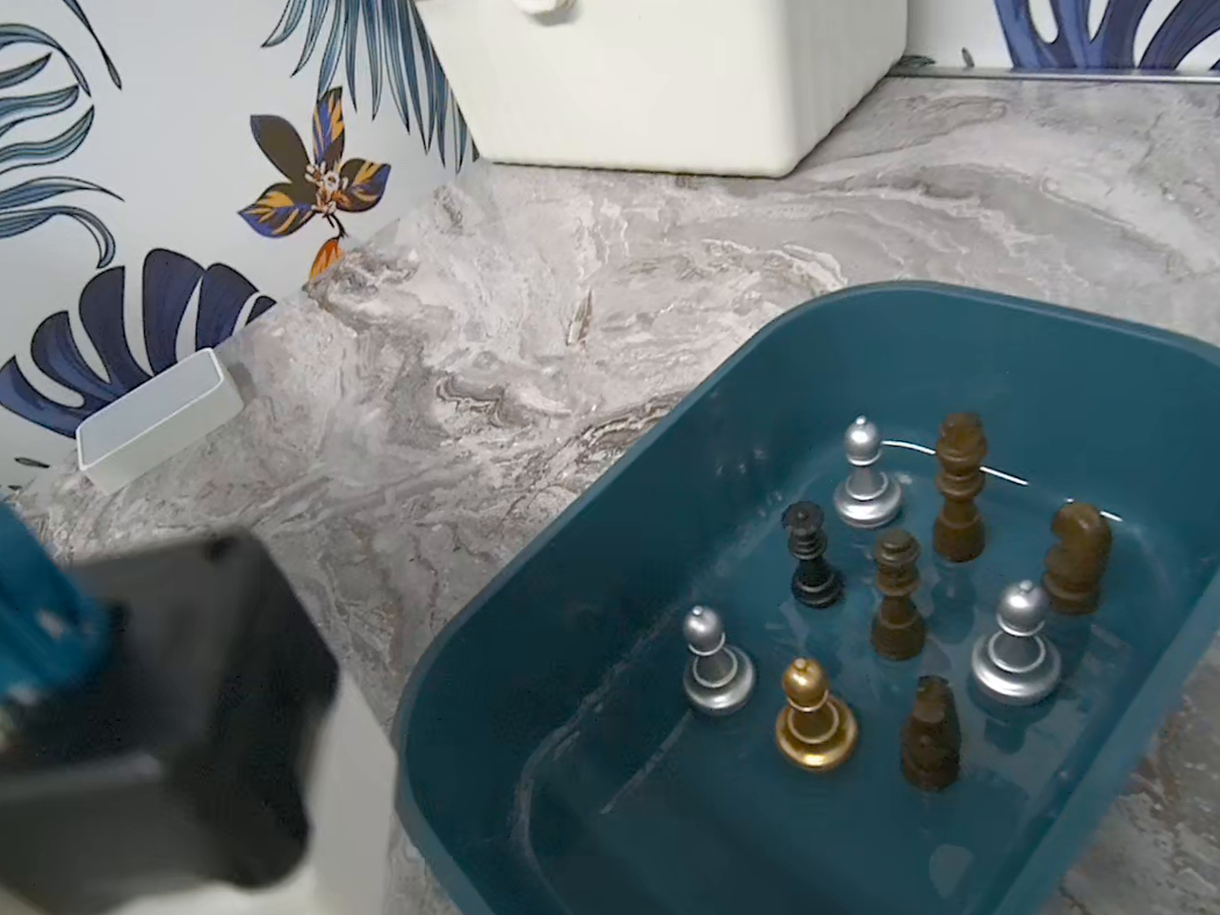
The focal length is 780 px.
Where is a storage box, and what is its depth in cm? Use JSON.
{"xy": [729, 27], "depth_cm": 44.6}
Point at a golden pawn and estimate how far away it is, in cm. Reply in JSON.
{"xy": [815, 719], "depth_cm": 24.2}
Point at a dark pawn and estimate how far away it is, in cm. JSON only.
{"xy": [815, 583], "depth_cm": 28.3}
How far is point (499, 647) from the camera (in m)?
0.255
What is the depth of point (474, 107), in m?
0.605
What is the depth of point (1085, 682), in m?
0.238
